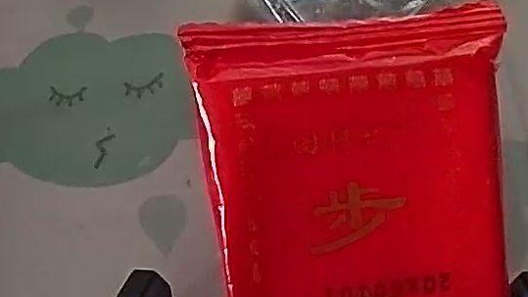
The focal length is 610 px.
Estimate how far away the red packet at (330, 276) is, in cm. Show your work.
Actual size ≈ 5.1 cm
Opposite edges: (226, 285), (504, 262)
Size in pixels = sqrt((504 - 226)^2 + (285 - 262)^2) = 279 px
Depth = focal length * actual size / size in pixels = 610 * 5.1 / 279 = 11.2 cm
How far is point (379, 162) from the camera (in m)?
0.106
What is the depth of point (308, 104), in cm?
10.6
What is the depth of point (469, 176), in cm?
10.7
